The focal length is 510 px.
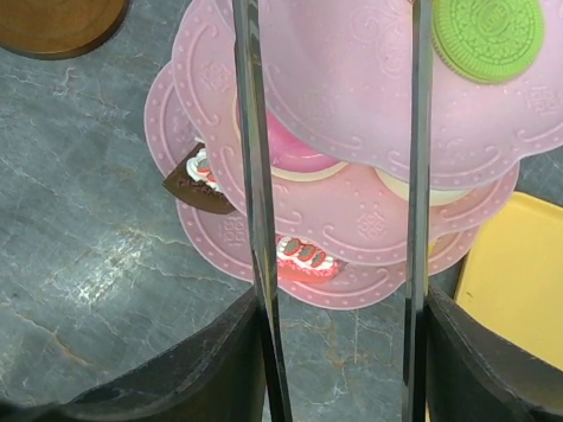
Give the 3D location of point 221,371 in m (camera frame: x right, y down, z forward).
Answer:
(-0.010, 0.028, 0.091)

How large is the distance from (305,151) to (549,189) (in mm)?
262

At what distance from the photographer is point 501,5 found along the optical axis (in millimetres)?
184

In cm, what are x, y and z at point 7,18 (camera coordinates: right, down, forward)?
(-18.2, -12.9, 37.7)

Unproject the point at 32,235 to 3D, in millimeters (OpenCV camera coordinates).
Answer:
(-164, 17, 364)

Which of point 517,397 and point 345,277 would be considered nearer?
point 517,397

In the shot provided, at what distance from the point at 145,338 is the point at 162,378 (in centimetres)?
29.1

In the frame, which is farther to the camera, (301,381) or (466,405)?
(301,381)

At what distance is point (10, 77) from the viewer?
379mm

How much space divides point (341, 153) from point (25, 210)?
273 mm

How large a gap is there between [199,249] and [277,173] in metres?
0.107

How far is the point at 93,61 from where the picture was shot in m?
0.386

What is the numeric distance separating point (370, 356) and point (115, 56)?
285mm

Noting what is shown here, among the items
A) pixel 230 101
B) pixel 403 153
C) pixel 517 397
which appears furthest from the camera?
pixel 230 101

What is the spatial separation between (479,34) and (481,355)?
136mm

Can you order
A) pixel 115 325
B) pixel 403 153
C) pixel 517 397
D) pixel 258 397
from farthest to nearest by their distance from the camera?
pixel 115 325 → pixel 403 153 → pixel 258 397 → pixel 517 397

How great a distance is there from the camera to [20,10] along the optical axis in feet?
1.244

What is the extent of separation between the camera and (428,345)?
12.0 cm

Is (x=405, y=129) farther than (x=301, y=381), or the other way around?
(x=301, y=381)

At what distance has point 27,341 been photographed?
0.353m

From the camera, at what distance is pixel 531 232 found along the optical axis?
0.393 metres

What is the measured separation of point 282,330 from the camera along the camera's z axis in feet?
1.209

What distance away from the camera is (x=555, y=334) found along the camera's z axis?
1.256 feet
